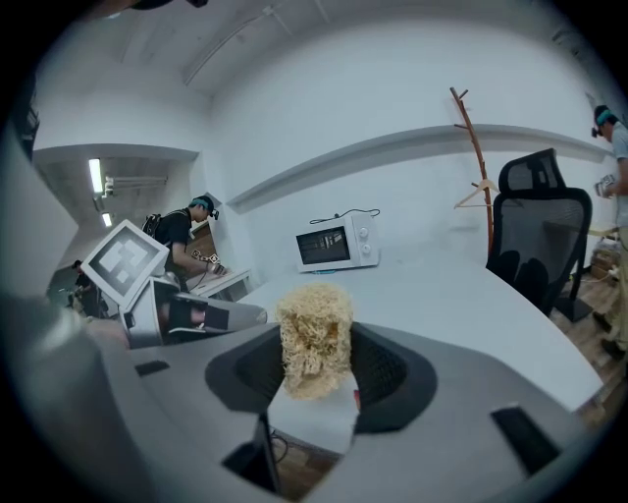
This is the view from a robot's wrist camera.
How much distance lies between the scrubber at pixel x=315, y=334 and the point at x=392, y=224, point to point?
A: 62.3 centimeters
B: 197.8 centimeters
C: 352.4 centimeters
D: 111.0 centimeters
D: 111.0 centimeters
What's the spatial distance between the point at x=401, y=238 and the point at x=333, y=350?
A: 60.2 centimeters
B: 112.1 centimeters
C: 32.3 centimeters
D: 17.4 centimeters
B: 112.1 centimeters
checking depth order, the point at x=330, y=336 or the point at x=401, y=238 nearer the camera?
A: the point at x=401, y=238
B: the point at x=330, y=336
B: the point at x=330, y=336
Work out how far the scrubber at pixel x=315, y=334 is from the camera's viewpoint.
A: 9.5 centimeters
B: 6.2 centimeters
A: 9.5 centimeters
